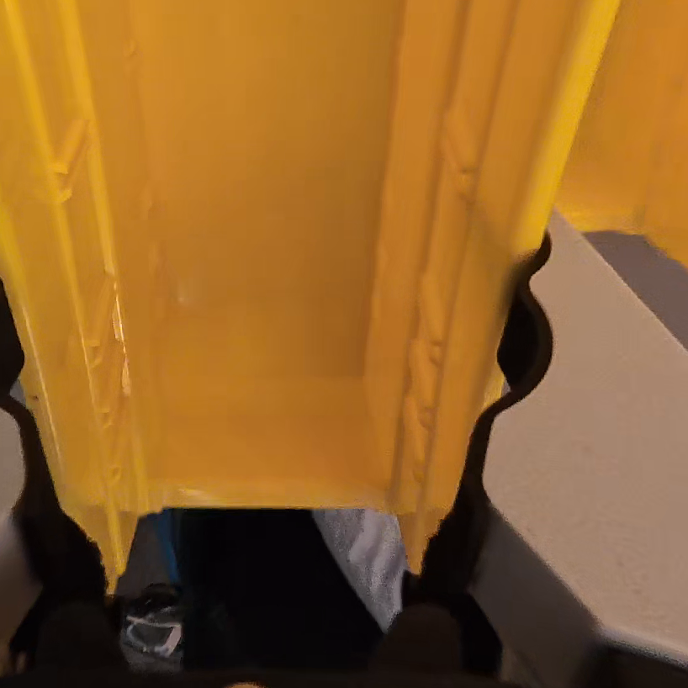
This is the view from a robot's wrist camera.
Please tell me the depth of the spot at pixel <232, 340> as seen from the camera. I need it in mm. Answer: The spot at pixel <232, 340> sits about 260 mm away.
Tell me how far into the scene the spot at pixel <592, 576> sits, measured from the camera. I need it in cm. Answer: Roughly 7.1 cm from the viewpoint.
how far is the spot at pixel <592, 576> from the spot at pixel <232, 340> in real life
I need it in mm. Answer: They're about 203 mm apart.
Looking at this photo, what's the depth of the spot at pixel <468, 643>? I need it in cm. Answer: That's 21.6 cm.
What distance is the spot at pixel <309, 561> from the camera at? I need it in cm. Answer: It's 70.1 cm away.
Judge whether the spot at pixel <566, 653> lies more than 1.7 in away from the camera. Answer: yep
